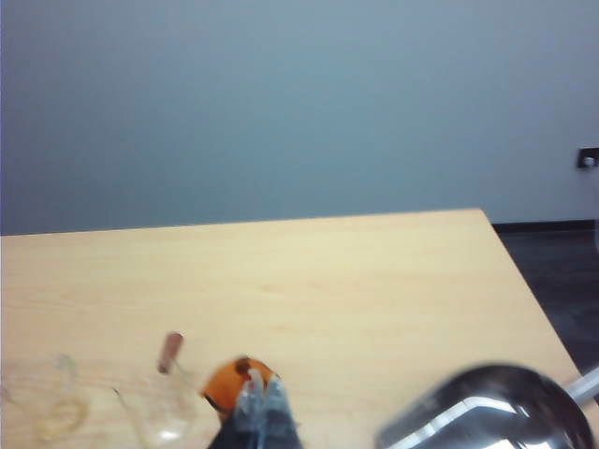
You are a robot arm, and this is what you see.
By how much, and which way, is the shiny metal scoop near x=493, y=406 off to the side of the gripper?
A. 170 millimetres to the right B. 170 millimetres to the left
A
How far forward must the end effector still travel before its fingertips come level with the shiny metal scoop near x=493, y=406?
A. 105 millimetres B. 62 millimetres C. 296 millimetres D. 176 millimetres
D
